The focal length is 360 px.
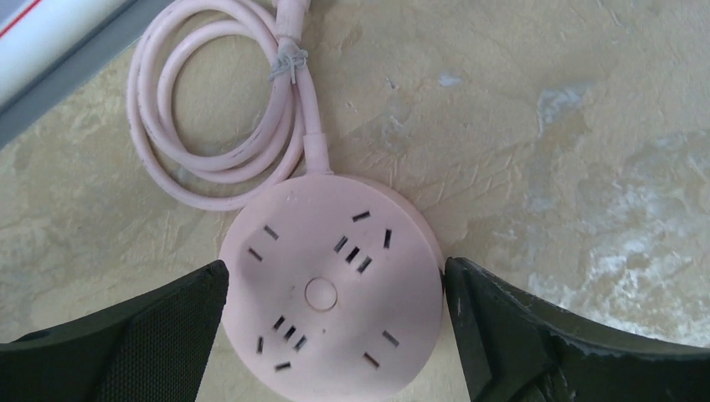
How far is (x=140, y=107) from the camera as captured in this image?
0.647 feet

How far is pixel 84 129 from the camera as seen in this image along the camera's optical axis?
21.0cm

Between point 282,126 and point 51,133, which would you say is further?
point 51,133

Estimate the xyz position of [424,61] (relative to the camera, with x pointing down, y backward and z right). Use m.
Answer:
(-0.064, -0.161, 0.029)

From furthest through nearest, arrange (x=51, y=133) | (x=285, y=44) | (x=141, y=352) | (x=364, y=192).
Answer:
(x=51, y=133) > (x=285, y=44) > (x=364, y=192) > (x=141, y=352)

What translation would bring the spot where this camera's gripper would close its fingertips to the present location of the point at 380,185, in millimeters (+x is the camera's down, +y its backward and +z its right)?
(-33, -12, 17)

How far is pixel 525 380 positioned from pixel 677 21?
0.492 feet

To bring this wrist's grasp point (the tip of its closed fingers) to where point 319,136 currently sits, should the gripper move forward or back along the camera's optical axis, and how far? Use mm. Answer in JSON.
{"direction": "forward", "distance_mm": 22}

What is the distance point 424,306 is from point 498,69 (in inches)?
4.11

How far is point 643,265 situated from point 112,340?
181 mm

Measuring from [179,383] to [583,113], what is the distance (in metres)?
0.17

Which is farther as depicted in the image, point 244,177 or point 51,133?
point 51,133

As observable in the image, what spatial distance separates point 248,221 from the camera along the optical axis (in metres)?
0.15

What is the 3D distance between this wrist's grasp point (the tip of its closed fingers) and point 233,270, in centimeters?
4.6

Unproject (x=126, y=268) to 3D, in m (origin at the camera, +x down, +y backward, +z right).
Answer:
(0.038, -0.209, -0.137)

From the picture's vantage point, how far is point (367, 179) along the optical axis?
0.17 meters

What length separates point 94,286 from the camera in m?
0.22

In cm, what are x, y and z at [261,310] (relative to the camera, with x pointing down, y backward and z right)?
(4.4, -14.9, -4.1)

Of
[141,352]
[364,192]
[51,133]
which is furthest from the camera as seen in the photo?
[51,133]

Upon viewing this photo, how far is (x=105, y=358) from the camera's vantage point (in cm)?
7.1

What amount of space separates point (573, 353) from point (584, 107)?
11.9 cm

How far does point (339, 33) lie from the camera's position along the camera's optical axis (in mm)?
169

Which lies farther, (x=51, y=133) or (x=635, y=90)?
(x=51, y=133)

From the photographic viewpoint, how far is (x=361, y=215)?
140 mm

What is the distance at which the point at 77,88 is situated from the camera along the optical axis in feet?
0.69

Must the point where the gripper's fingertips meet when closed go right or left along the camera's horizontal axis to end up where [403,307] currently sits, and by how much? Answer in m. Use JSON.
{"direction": "right", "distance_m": 0.024}
